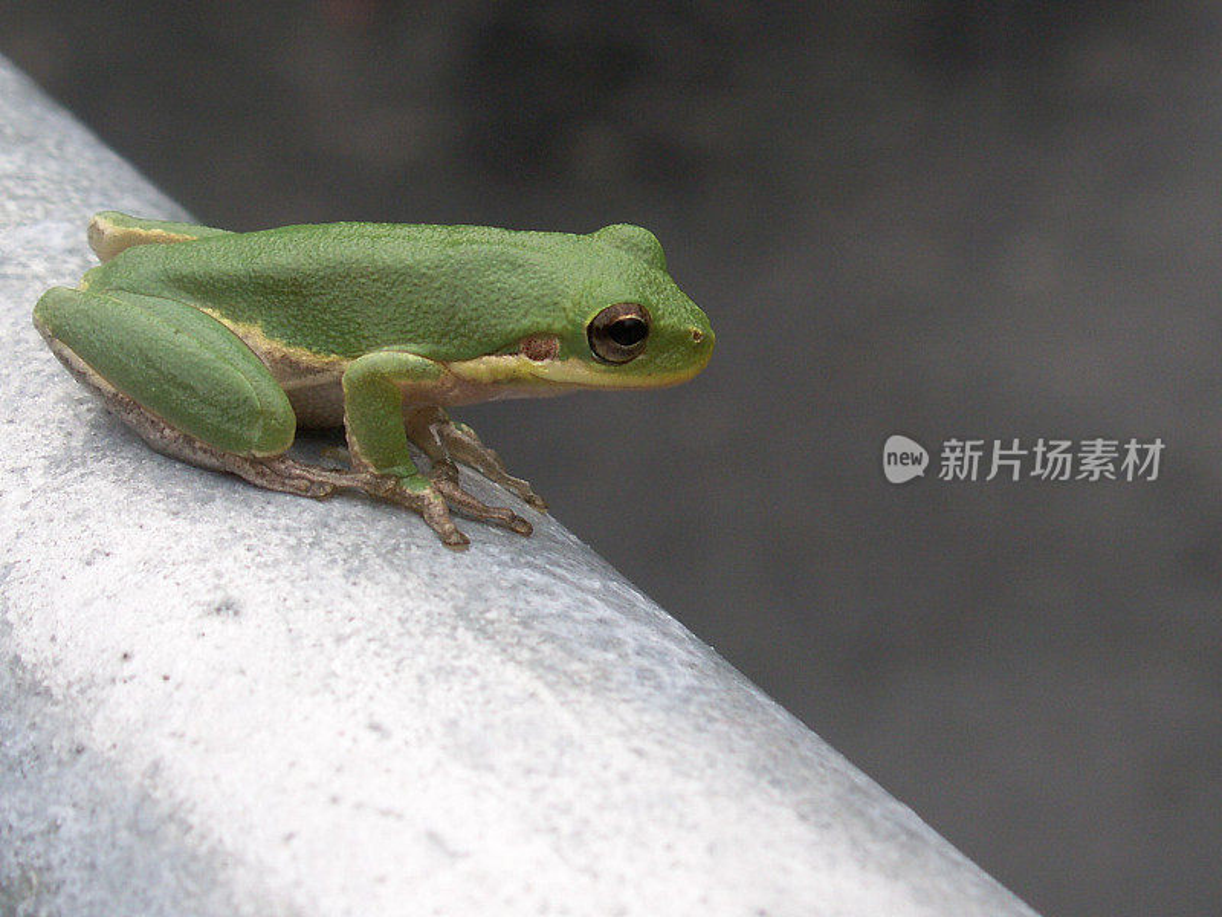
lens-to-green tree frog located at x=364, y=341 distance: 12.6cm
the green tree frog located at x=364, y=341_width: 1.7cm
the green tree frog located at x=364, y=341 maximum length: 4.3cm
